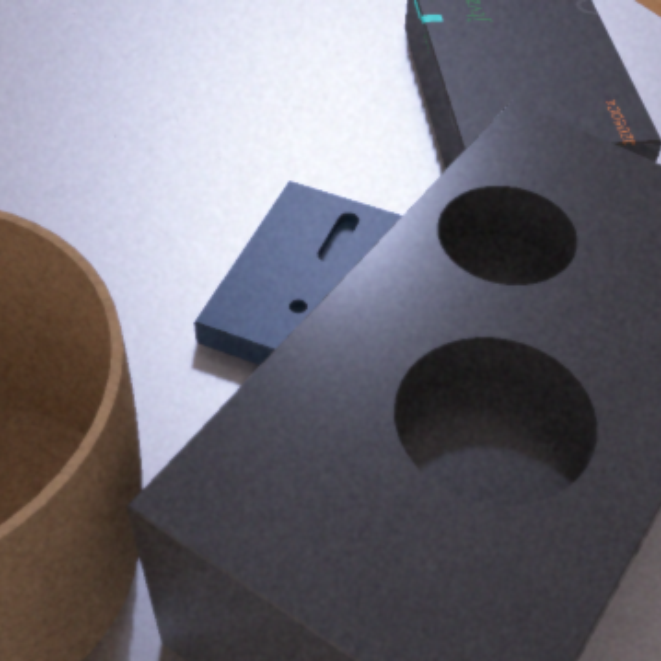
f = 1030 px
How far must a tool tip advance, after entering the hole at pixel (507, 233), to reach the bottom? Roughly 2cm.
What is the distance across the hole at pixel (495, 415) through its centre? Roughly 5cm.
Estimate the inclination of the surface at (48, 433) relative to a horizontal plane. Roughly 0 deg.
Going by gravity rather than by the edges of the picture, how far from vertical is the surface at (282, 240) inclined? Roughly 90 deg.
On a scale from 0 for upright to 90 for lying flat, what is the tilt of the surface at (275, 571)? Roughly 90 deg.
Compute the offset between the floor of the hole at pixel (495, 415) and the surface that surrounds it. Roughly 2cm.
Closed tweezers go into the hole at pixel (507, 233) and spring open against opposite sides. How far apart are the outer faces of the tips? Roughly 4cm.
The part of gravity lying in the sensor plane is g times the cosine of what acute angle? Roughly 50 deg.
